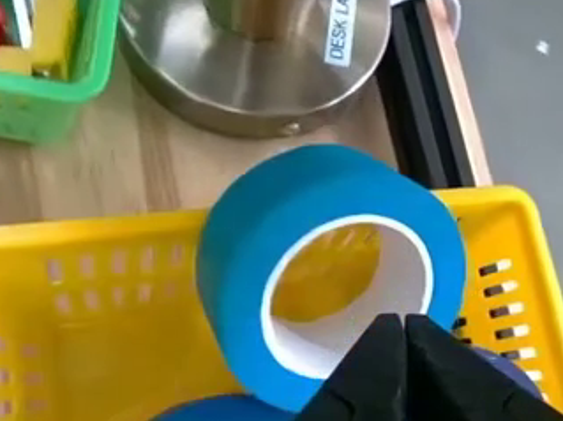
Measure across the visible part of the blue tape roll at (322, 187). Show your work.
Real size: about 5.4 cm
Edges: (212, 324), (437, 199)
Apparent size = sqrt((437 - 212)^2 + (324 - 199)^2) = 257 px
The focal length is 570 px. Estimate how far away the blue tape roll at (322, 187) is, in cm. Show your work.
Distance = focal length * real size / apparent size = 570 * 5.4 / 257 = 12.0 cm
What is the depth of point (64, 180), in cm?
17.8
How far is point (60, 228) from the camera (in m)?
0.12
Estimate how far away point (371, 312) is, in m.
0.15
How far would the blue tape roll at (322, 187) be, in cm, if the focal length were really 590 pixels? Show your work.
Distance = focal length * real size / apparent size = 590 * 5.4 / 257 = 12.4 cm
